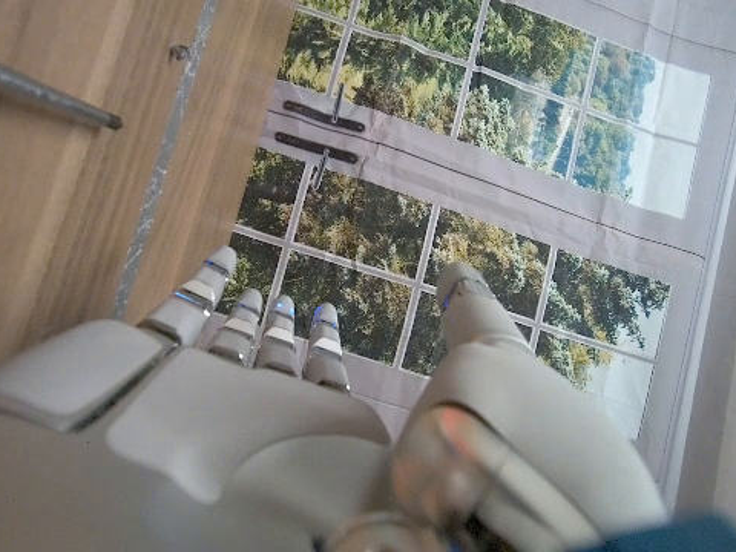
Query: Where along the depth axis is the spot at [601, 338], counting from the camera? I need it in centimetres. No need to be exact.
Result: Depth: 57 cm.
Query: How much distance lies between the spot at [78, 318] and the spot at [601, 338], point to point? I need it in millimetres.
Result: ~658 mm
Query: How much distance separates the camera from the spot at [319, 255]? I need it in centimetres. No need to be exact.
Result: Its depth is about 49 cm.
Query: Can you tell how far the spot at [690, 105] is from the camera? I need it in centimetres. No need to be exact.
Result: 63 cm or so.
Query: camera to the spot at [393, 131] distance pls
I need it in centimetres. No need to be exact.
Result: Around 52 cm.
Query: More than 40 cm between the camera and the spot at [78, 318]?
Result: No.
